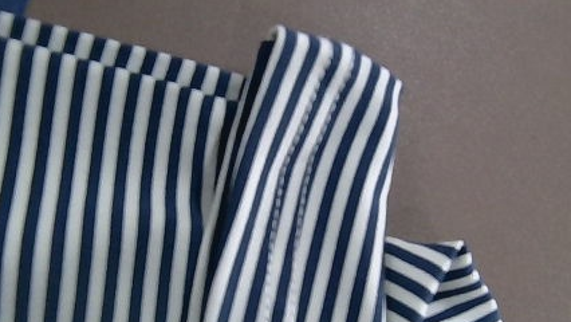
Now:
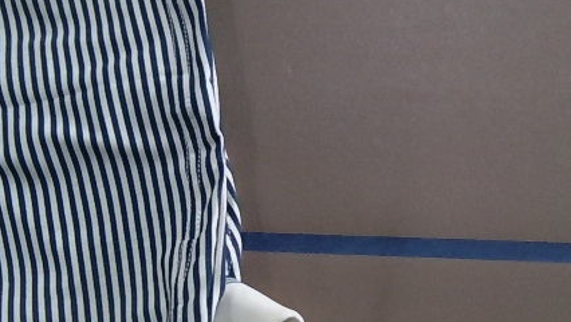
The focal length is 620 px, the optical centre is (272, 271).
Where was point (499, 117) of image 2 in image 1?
out of view
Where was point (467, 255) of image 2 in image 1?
out of view
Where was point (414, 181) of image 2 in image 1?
out of view
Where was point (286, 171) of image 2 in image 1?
out of view
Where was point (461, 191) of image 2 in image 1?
out of view
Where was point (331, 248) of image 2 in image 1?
out of view
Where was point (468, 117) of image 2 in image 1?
out of view
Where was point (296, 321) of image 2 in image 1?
out of view
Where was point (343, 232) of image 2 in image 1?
out of view
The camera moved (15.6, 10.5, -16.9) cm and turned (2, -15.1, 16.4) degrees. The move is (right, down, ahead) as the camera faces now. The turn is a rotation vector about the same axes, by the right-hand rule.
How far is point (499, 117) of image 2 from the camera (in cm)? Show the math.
In image 1: out of view, so can't triangulate
Estimated depth ≈ 31.3 cm
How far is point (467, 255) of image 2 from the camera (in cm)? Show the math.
In image 1: out of view, so can't triangulate
Estimated depth ≈ 30.9 cm
